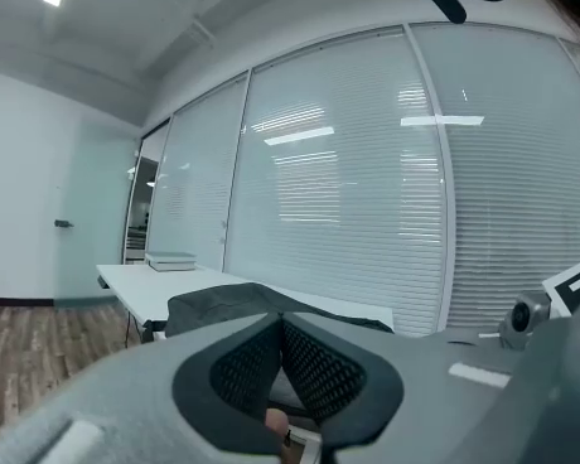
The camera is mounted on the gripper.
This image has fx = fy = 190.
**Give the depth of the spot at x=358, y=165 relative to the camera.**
About 81.0 cm

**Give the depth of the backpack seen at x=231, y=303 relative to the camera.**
About 43.1 cm

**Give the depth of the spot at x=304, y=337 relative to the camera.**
About 8.4 cm

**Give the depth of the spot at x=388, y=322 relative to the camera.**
About 55.1 cm

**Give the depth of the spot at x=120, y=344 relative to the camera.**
About 122.5 cm

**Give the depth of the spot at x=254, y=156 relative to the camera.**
About 109.3 cm

